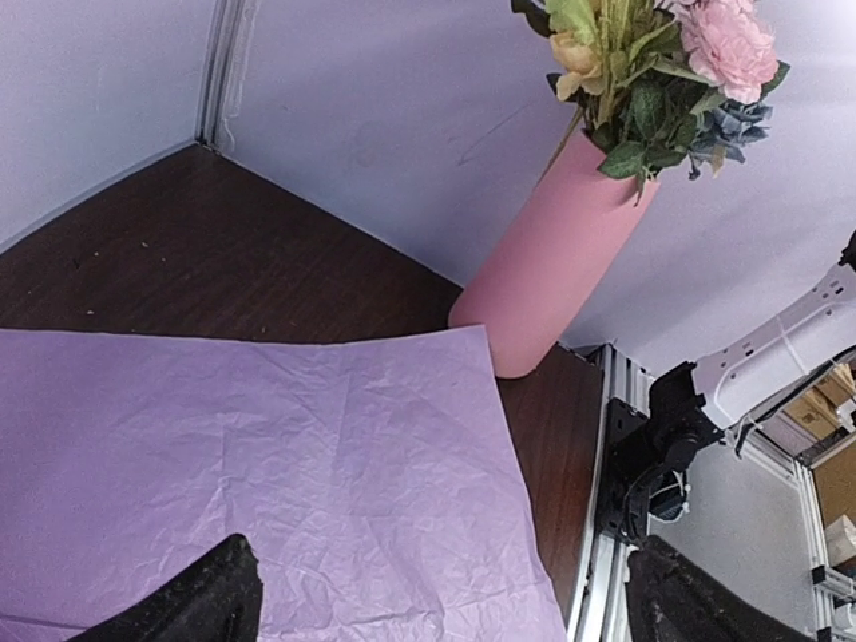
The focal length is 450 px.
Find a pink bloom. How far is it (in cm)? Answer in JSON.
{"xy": [726, 40], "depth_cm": 20.0}
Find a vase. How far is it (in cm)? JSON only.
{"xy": [581, 214], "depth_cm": 36.3}
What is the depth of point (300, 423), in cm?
37.9
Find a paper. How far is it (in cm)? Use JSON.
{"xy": [361, 462], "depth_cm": 37.6}
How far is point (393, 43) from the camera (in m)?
0.487
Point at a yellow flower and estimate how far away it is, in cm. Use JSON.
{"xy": [581, 60], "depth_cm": 27.2}
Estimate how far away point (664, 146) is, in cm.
29.6
